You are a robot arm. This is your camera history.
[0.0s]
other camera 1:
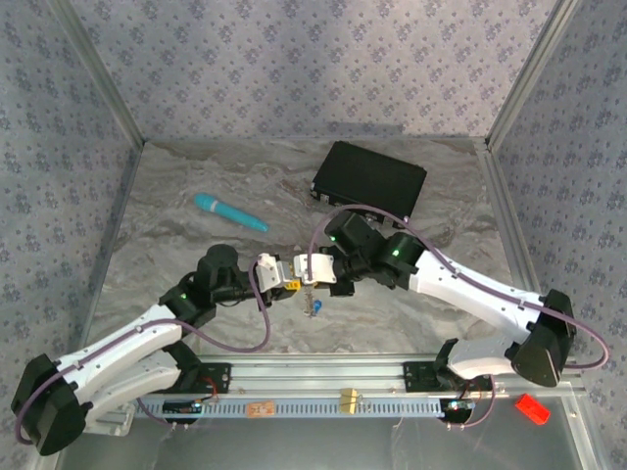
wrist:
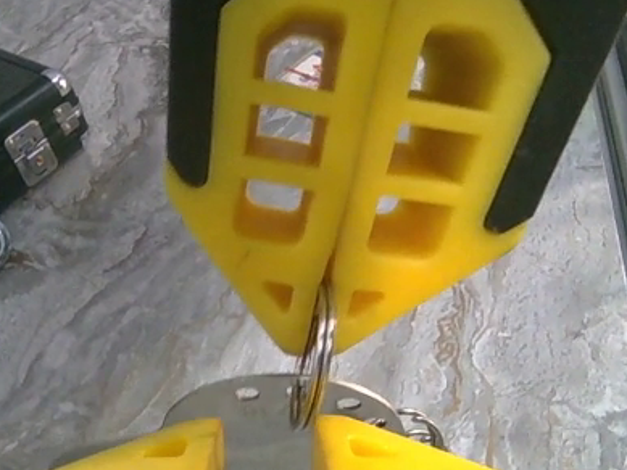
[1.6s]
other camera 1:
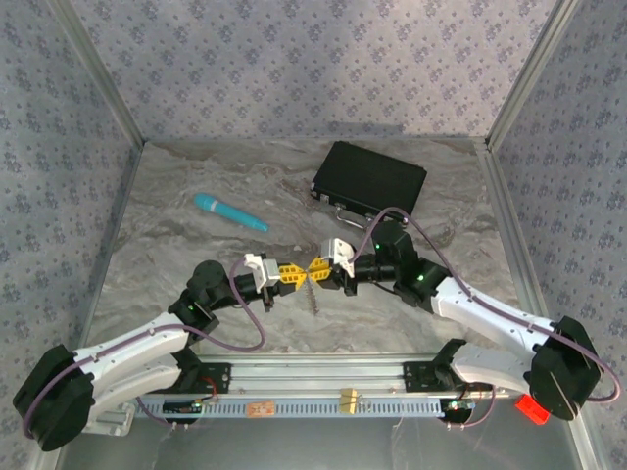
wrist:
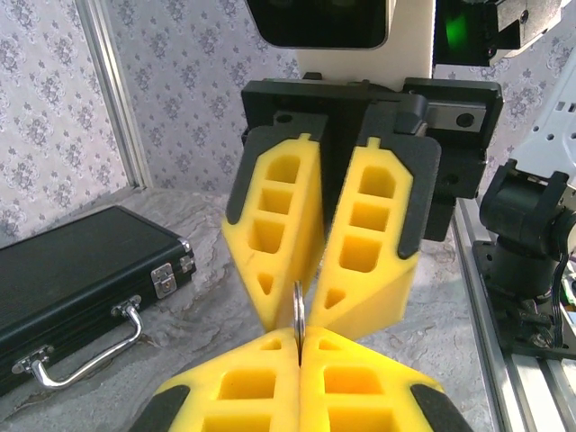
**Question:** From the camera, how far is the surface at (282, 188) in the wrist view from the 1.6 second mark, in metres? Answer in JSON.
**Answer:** {"estimate_m": 0.114}

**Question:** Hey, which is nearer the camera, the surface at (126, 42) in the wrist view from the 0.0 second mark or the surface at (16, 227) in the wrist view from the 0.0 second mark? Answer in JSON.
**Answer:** {"estimate": "surface at (16, 227) in the wrist view from the 0.0 second mark"}

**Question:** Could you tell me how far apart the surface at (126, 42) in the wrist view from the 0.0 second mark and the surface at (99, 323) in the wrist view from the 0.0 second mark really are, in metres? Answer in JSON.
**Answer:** {"estimate_m": 0.306}

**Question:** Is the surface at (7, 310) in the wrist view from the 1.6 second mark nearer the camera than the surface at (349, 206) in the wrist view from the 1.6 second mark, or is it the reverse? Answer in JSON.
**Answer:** {"estimate": "surface at (349, 206) in the wrist view from the 1.6 second mark"}

